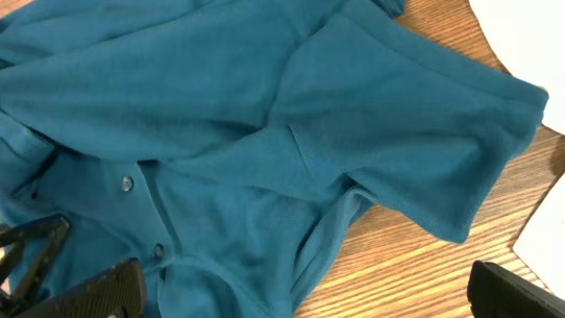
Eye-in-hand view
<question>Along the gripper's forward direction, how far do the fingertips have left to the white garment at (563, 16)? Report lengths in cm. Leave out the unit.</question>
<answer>19.6</answer>
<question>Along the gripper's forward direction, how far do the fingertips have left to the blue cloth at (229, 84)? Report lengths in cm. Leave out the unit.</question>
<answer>19.8</answer>
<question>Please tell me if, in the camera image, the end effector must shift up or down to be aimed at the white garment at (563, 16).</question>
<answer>up</answer>
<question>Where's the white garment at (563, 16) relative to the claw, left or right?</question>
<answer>right</answer>
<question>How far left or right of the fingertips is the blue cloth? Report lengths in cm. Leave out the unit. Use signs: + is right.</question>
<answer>-6.9</answer>
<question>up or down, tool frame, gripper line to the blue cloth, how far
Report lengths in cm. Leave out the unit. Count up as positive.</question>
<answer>0.8</answer>
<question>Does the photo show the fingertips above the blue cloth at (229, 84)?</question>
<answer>no</answer>
